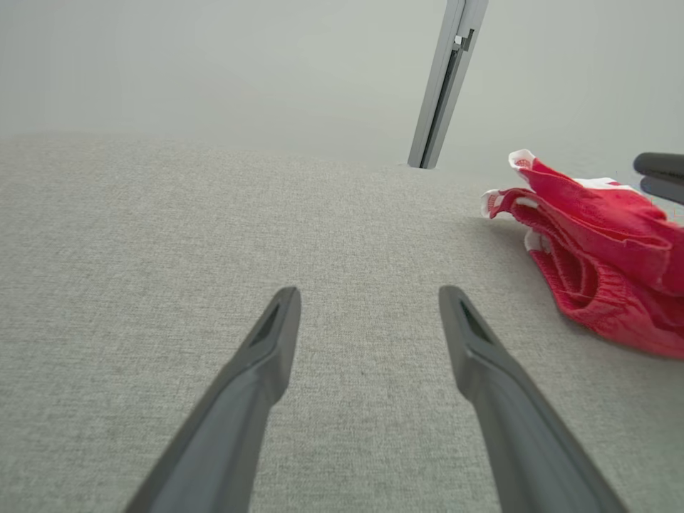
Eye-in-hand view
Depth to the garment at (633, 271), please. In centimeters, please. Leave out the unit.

18

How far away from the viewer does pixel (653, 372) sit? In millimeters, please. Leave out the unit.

194

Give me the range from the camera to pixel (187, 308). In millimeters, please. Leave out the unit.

195

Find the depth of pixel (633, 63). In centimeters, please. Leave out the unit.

61

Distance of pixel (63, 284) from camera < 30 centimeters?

Yes

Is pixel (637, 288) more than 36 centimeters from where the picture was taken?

No

